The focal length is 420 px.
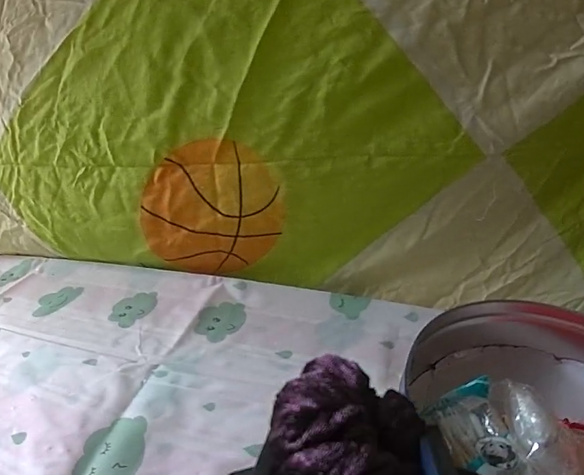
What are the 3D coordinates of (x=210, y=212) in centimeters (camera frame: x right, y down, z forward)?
(-7.8, -2.6, 39.8)

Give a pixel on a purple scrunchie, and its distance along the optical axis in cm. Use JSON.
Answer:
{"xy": [353, 467], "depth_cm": 8.2}

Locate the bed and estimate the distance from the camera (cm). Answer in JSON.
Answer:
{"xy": [24, 385], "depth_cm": 26.5}

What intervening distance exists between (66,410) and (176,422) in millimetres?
84

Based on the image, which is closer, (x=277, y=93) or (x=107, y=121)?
(x=277, y=93)

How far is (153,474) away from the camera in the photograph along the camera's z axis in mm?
204

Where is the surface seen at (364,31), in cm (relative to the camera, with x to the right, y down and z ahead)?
(5.2, -17.4, 31.6)

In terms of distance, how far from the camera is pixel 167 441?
0.758 ft

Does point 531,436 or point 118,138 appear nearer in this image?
point 531,436

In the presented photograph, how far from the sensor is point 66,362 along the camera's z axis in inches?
11.66

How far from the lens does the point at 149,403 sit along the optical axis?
0.860 ft

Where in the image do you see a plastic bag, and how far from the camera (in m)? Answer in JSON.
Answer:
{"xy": [531, 440], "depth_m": 0.157}

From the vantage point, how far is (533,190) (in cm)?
35.5

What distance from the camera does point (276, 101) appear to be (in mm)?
348

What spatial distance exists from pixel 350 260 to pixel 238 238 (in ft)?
0.373

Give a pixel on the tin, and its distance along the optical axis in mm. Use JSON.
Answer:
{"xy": [504, 321], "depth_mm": 303}

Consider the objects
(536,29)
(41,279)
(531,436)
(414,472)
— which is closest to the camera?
(414,472)

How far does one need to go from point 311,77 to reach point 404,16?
9.3cm

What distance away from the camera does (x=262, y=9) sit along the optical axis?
1.061 feet

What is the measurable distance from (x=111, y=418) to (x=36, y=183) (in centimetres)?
30.5

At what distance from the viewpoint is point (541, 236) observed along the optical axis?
37.2cm
